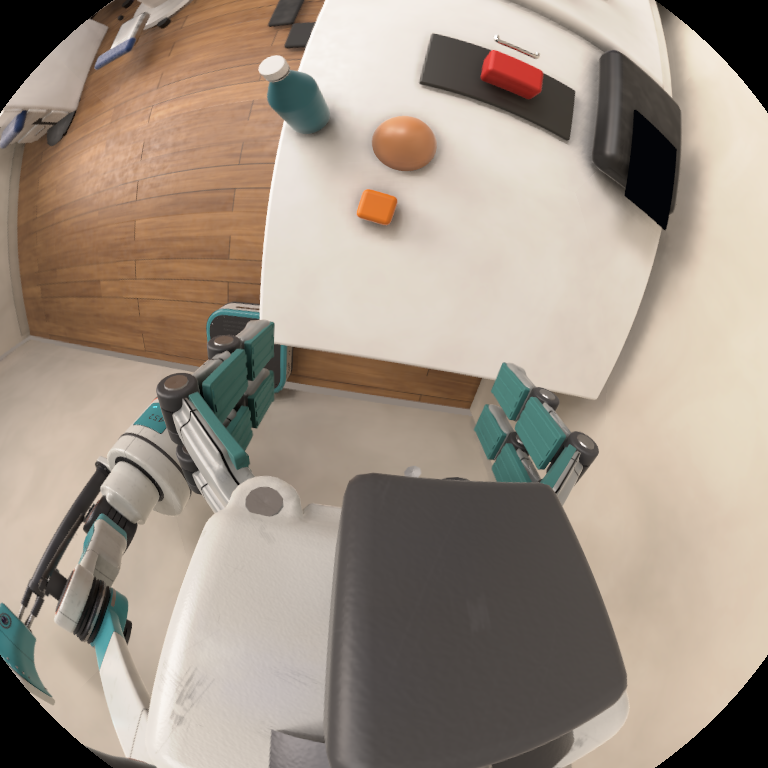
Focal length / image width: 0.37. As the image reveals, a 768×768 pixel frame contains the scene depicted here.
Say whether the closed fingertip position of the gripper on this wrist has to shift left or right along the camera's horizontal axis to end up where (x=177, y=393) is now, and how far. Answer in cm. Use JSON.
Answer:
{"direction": "left", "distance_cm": 6.2}

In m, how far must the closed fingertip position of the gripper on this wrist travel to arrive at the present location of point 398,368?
1.473

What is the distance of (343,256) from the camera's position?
1.512 ft

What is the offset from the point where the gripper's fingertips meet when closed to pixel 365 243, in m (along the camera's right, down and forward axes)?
(-0.033, -0.242, 0.300)

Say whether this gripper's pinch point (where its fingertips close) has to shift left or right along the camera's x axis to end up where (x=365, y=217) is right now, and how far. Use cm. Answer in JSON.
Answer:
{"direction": "left", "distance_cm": 3.0}

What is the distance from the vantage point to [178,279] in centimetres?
128.3

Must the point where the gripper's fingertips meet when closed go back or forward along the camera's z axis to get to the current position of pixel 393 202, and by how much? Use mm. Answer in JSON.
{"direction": "forward", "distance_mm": 232}

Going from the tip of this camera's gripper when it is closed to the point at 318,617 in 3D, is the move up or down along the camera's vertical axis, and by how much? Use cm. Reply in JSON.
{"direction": "down", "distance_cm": 3.6}

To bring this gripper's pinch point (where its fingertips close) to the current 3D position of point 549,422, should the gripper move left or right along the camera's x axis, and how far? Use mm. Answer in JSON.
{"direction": "right", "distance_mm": 66}

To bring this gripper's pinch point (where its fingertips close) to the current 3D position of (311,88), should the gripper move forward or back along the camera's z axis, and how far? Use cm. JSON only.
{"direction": "forward", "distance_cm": 6.5}

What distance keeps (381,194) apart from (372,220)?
4.6 cm

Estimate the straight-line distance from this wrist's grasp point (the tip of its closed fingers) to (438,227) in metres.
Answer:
0.404

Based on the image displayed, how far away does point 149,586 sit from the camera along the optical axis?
532 millimetres

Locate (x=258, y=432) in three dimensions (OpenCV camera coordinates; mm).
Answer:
(-627, 242, 1308)

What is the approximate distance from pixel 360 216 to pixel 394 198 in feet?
0.202

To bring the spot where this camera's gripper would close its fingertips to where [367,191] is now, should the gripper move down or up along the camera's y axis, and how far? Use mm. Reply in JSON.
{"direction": "up", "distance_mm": 299}

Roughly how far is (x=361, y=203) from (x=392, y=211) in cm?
5.1

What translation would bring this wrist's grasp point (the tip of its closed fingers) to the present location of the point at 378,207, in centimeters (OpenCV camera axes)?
(-0.9, -27.5, 23.6)

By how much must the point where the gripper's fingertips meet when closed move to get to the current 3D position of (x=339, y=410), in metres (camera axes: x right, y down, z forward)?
(-0.254, 0.153, 1.449)

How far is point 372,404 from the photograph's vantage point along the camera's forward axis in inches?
67.40
